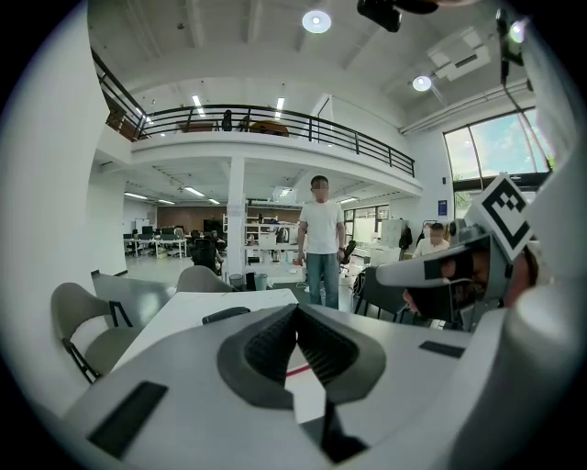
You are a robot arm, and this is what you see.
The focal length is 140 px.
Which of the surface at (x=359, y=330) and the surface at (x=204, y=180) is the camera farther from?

surface at (x=204, y=180)

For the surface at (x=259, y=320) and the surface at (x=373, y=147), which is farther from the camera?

surface at (x=373, y=147)

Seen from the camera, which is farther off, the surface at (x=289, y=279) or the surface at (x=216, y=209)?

surface at (x=216, y=209)

